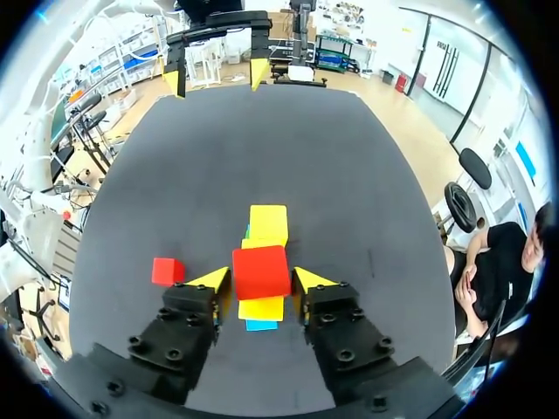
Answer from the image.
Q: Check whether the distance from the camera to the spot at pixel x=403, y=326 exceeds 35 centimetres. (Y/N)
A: N.
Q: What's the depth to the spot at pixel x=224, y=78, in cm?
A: Approximately 237.2 centimetres.
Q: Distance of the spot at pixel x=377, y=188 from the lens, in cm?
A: The depth is 27.8 centimetres.
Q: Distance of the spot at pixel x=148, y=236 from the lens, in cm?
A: It's 22.4 centimetres away.
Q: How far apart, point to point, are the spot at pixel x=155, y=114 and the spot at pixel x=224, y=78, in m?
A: Just about 2.633 metres.
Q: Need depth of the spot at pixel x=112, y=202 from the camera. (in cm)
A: 25.3 centimetres or so.
